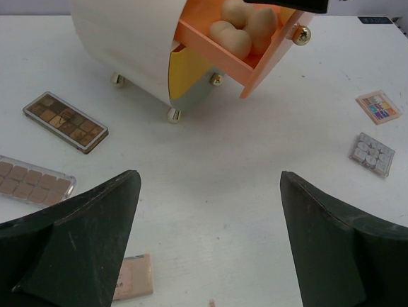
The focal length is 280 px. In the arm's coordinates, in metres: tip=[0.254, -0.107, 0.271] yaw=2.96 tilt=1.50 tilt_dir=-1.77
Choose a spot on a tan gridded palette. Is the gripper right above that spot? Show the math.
Tan gridded palette: pixel (30, 178)
Where the gripper would land: (177, 271)
Gap right in the picture ~ -0.212 m
Gap up in the picture ~ 0.106 m
Picture right, in the arm's axes = (cos(yaw), sin(yaw)) = (cos(2.96), sin(2.96)) = (-0.984, 0.181)
Picture up, in the arm's axes = (-sin(yaw), cos(yaw)) = (-0.181, -0.984)
Move = gap right * picture right + gap up * picture up = -0.212 * (-0.984, 0.181) + 0.106 * (-0.181, -0.984) = (0.189, -0.143) m
Goal = tip + move = (0.254, -0.107) + (0.189, -0.143) = (0.443, -0.250) m
Distance to move = sqrt(0.189**2 + (-0.143)**2) = 0.237 m
Lined up (within 0.02 m)? 0.237 >= 0.02, so no
